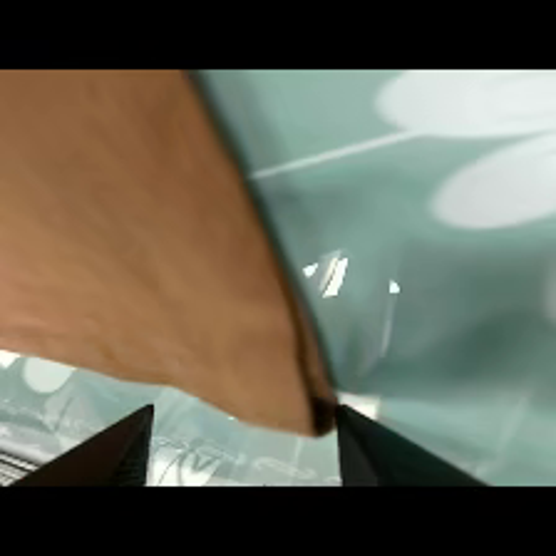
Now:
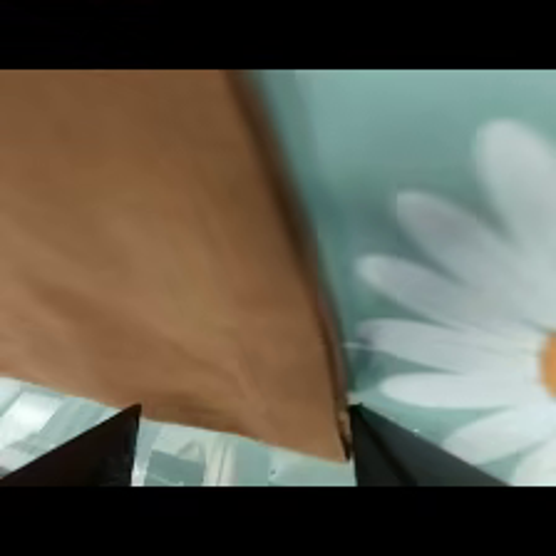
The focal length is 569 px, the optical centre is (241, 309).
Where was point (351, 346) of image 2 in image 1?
moved
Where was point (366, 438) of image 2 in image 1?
on the gripper
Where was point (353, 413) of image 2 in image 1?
on the gripper
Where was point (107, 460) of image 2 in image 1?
on the gripper
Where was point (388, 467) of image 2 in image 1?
on the gripper
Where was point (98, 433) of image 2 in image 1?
on the gripper
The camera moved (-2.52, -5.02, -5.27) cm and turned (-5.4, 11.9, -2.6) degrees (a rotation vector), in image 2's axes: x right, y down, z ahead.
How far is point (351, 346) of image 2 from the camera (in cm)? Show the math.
In image 1: it moved, so can't triangulate
Depth ≈ 16.6 cm
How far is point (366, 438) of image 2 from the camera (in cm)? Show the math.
In image 1: it moves with the camera, so can't triangulate
Depth ≈ 17.8 cm
